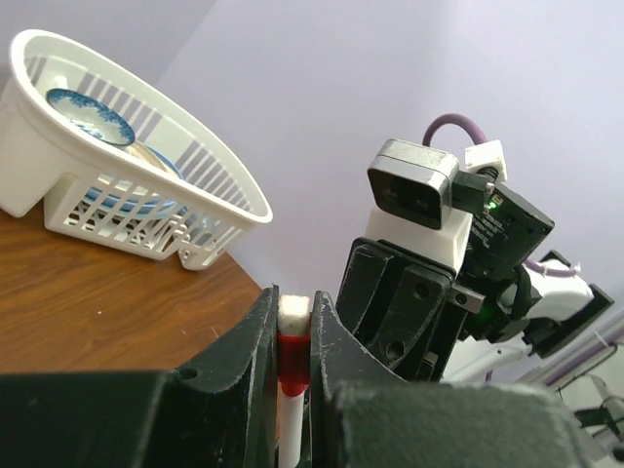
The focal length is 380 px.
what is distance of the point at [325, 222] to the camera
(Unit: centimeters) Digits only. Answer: 82.2
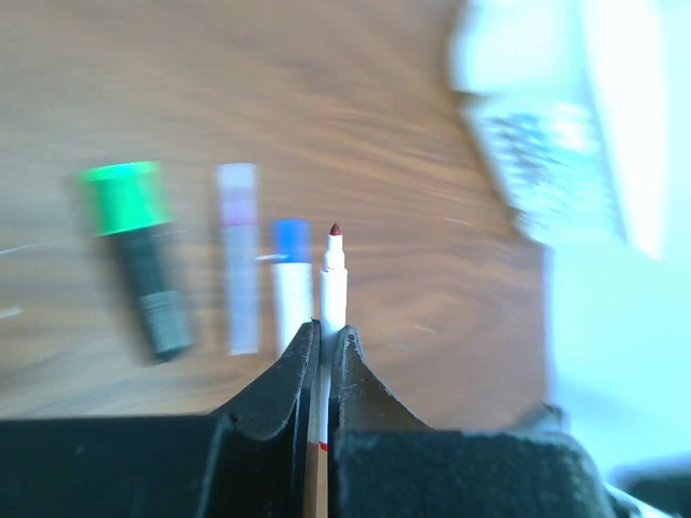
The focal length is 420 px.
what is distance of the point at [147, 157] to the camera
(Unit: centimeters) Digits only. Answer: 23.2
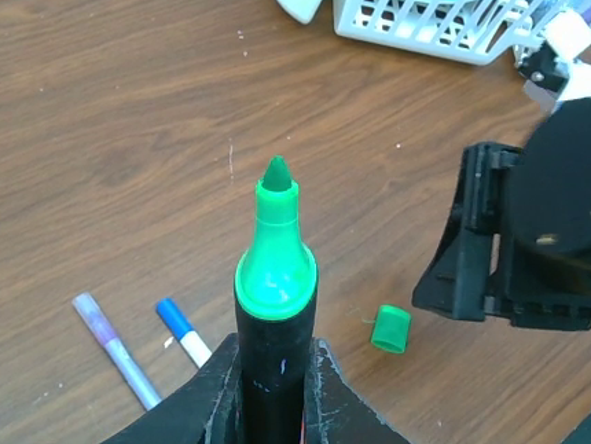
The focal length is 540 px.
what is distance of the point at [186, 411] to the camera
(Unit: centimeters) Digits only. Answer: 8.8
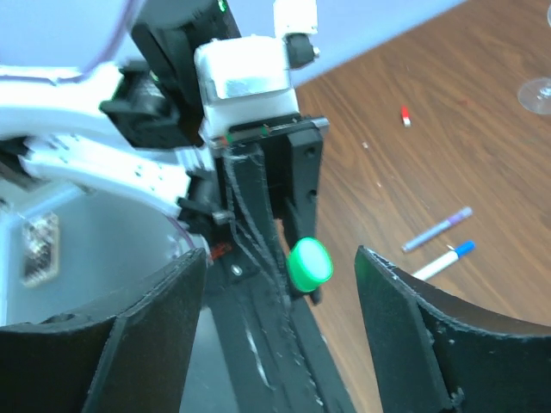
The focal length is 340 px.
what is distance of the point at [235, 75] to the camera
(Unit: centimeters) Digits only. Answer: 16.1
